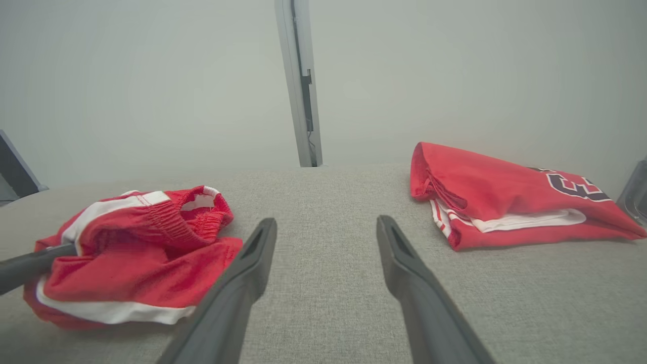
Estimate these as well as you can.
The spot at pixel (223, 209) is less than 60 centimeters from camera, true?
Yep.
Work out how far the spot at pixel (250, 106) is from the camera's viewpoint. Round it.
Approximately 67 centimeters.
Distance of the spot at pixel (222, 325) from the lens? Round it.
The camera is 6 centimeters from the spot at pixel (222, 325).
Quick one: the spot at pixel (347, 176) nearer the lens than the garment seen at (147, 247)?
Nope.
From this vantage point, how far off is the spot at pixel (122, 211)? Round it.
Maybe 16 centimeters.
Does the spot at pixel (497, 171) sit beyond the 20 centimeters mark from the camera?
Yep.
